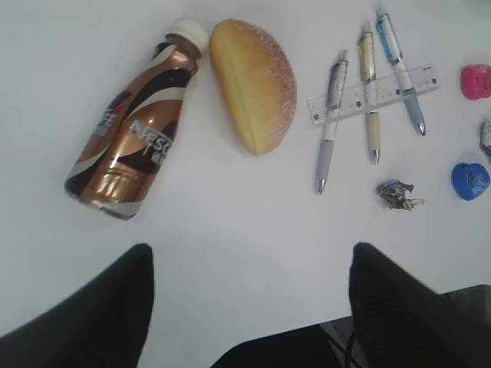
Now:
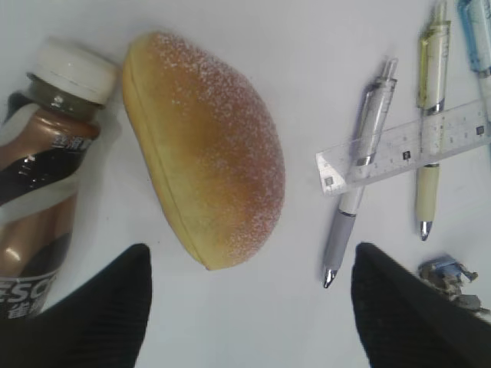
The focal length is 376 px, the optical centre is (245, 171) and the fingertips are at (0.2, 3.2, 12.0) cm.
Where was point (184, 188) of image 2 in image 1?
[248, 87]
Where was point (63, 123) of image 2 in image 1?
[186, 56]
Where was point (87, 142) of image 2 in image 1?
[193, 71]
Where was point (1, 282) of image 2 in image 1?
[154, 132]
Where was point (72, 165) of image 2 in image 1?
[185, 83]
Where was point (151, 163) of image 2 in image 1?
[228, 81]
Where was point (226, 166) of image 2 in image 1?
[270, 73]
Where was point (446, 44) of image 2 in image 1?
[372, 43]
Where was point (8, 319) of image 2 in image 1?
[150, 160]
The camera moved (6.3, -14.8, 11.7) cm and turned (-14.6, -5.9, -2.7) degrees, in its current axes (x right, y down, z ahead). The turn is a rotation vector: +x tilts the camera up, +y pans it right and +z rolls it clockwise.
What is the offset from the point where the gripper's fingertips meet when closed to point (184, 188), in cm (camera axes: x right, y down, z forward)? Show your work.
Same point in image 1: (248, 87)
Lens distortion: small
Corrected for the turn = (248, 87) rotated by (14.6, 5.9, 2.7) degrees = (296, -22)
Disparity in y = -22 - 188 = -210 px
Pixels from centre = -22 - 171 = -193 px
Depth = (focal length * move down - pixels from centre * move ahead) / disparity = (376 * (-14.8) - (-193) * 11.7) / (-210) = (-5564.8 - (-2258.1)) / (-210) = -3306.7 / (-210) = 15.7 cm
Right of the camera = (x - centre x) * depth / focal length = (184 - 245) * 15.7 / 376 = -2.5 cm
Down from the camera = (y - centre y) * depth / focal length = (188 - 171) * 15.7 / 376 = 0.7 cm
From the fingertips = (right, down, depth) - fingertips = (-2.5, 0.7, 15.7) - (0.2, 3.2, 12.0) = (-2.7, -2.5, 3.7) cm
If I closed now, would that point be between the fingertips? no
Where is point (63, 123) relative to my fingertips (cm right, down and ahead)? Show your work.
Same point in image 1: (186, 56)
Lens distortion: small
Corrected for the turn = (186, 56) rotated by (14.6, 5.9, 2.7) degrees = (229, -61)
Disparity in y = -61 - 123 = -184 px
Pixels from centre = -61 - 171 = -232 px
Depth = (focal length * move down - pixels from centre * move ahead) / disparity = (376 * (-14.8) - (-232) * 11.7) / (-184) = (-5564.8 - (-2714.4)) / (-184) = -2850.4 / (-184) = 15.5 cm
Right of the camera = (x - centre x) * depth / focal length = (63 - 245) * 15.5 / 376 = -7.5 cm
Down from the camera = (y - centre y) * depth / focal length = (123 - 171) * 15.5 / 376 = -2.0 cm
From the fingertips = (right, down, depth) - fingertips = (-7.5, -2.0, 15.5) - (0.2, 3.2, 12.0) = (-7.7, -5.2, 3.5) cm
If I closed now, would that point be between the fingertips? no
